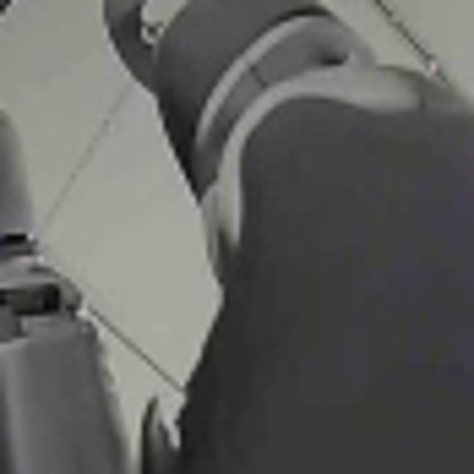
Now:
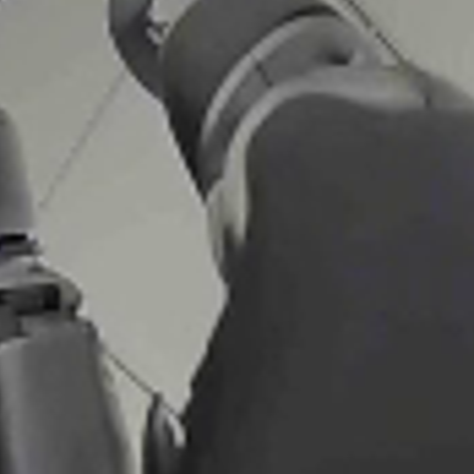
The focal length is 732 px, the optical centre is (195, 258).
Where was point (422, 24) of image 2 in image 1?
[443, 15]
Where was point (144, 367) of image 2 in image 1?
[164, 355]
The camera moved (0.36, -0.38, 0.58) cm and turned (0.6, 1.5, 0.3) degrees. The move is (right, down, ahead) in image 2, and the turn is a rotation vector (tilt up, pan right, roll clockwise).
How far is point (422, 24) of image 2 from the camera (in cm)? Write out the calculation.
Match in image 1: (443, 15)
Lens distortion: too large to triangulate
Depth ~ 131.5 cm
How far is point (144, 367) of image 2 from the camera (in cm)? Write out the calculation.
Match in image 1: (164, 355)
Lens distortion: too large to triangulate
Depth ~ 143.1 cm
